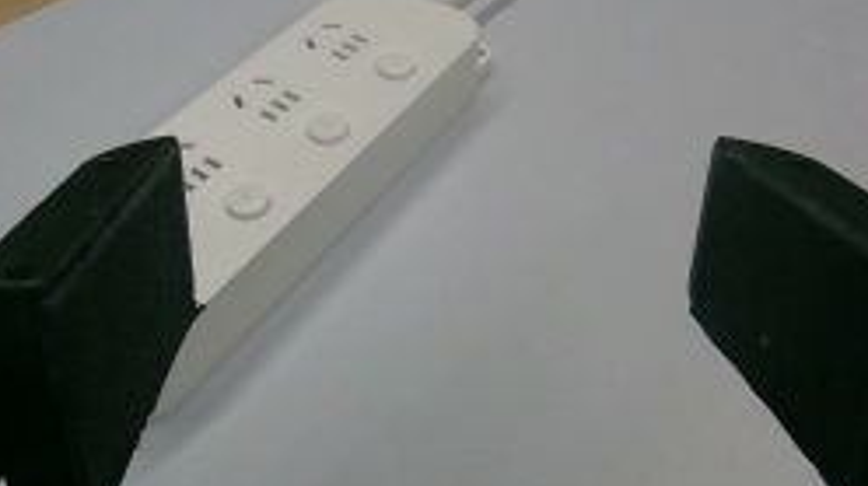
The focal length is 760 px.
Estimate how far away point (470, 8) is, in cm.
37.5
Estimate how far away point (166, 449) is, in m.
0.229
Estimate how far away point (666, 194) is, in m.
0.294
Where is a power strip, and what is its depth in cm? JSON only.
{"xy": [313, 124], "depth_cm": 27.2}
